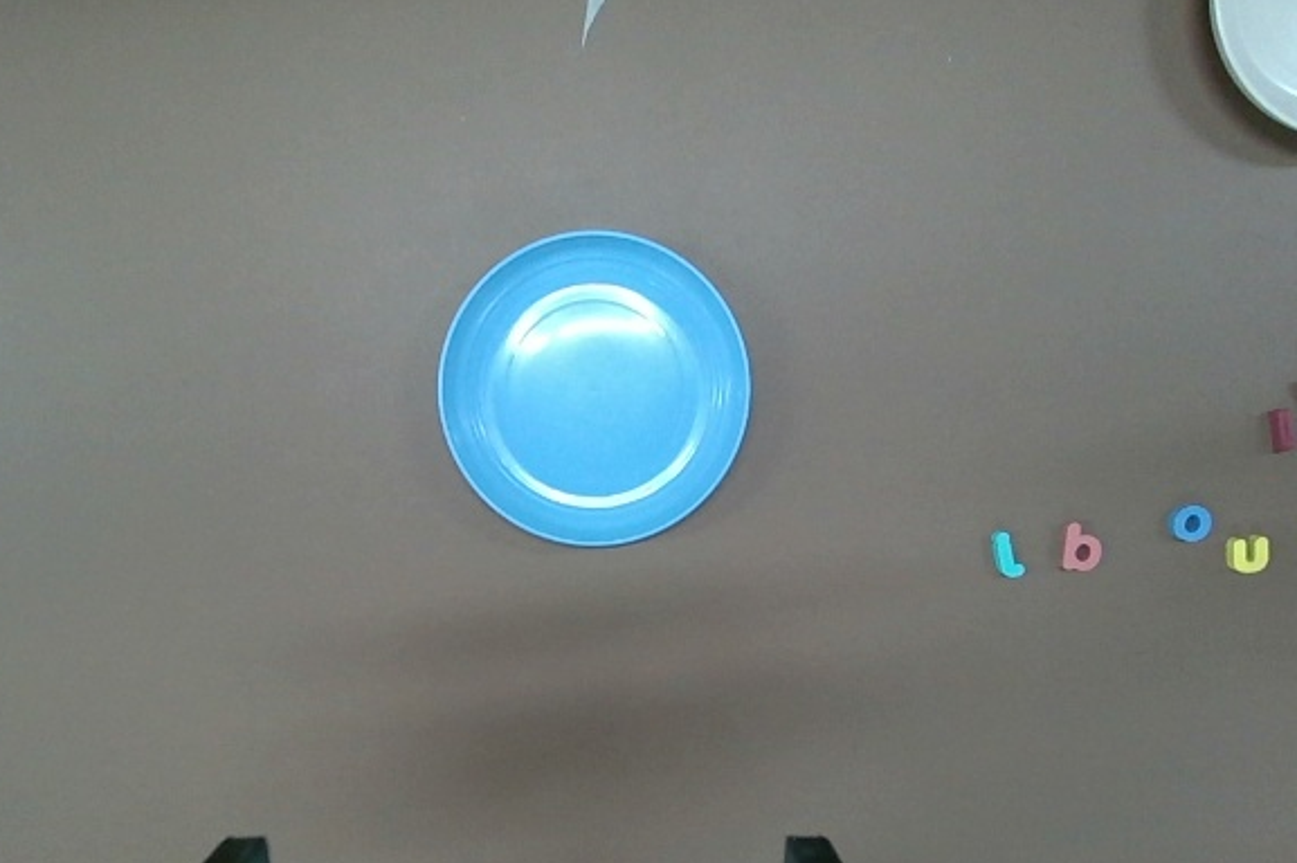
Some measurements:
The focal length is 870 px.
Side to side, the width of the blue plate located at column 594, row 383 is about 19.6 cm.
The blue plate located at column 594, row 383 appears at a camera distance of 56.6 cm.
